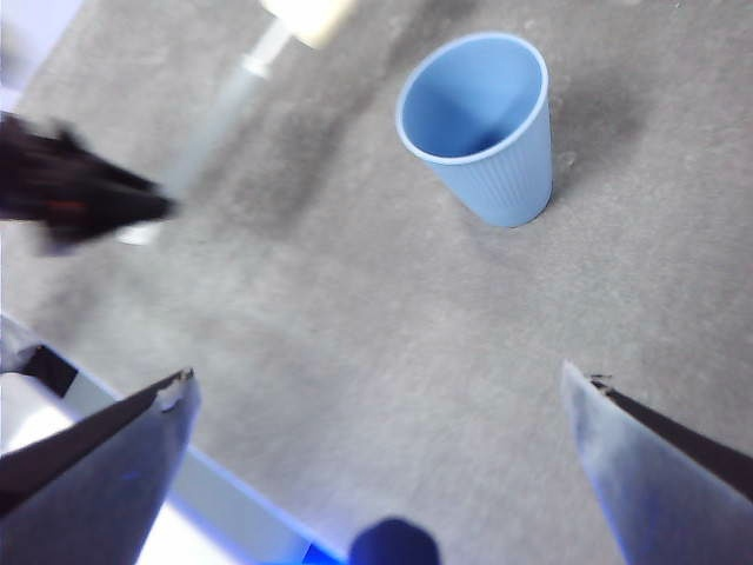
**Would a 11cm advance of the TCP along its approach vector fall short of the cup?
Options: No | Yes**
Yes

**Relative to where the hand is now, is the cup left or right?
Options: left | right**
right

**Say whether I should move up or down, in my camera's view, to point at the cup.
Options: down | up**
up

